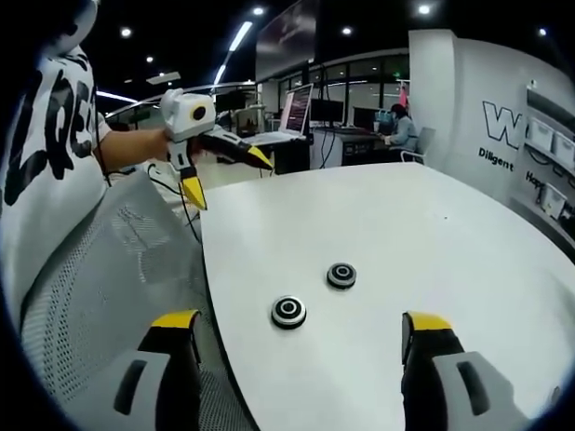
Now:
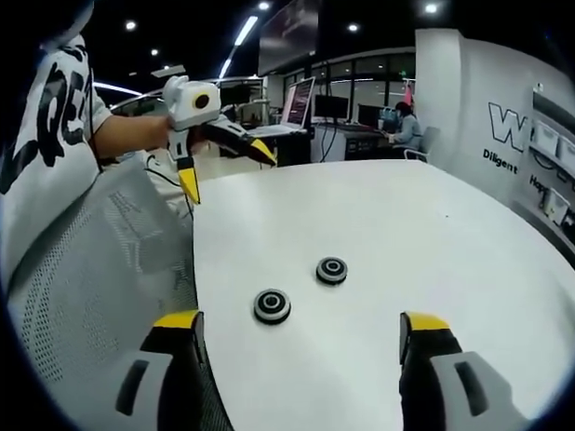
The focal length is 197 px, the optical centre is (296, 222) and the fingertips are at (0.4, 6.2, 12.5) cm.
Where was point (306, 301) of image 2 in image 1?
[319, 305]
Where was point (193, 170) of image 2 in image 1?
[197, 179]
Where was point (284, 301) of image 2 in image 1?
[300, 306]
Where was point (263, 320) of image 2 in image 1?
[281, 326]
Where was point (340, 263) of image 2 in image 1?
[349, 269]
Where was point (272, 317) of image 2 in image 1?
[289, 322]
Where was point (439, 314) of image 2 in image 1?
[441, 314]
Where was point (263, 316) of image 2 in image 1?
[281, 321]
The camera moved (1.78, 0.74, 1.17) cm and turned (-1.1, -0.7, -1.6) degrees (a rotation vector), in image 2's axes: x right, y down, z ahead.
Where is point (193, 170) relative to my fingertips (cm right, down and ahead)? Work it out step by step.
Same point in image 1: (197, 179)
Lens distortion: too large to triangulate
Depth ≈ 22.1 cm
Right of the camera ≈ -13.2 cm
Down from the camera ≈ -6.5 cm
From the fingertips = (right, down, depth) − fingertips = (-13.2, -6.5, 22.1) − (0.4, 6.2, 12.5) = (-13.6, -12.7, 9.6) cm
Between the fingers? no
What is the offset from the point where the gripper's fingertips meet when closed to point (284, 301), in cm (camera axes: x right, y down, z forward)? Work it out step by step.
Same point in image 1: (300, 306)
Lens distortion: too large to triangulate
Depth ≈ 21.3 cm
Right of the camera ≈ -1.4 cm
Down from the camera ≈ 9.1 cm
From the fingertips = (right, down, depth) − fingertips = (-1.4, 9.1, 21.3) − (0.4, 6.2, 12.5) = (-1.8, 2.9, 8.8) cm
Between the fingers? no
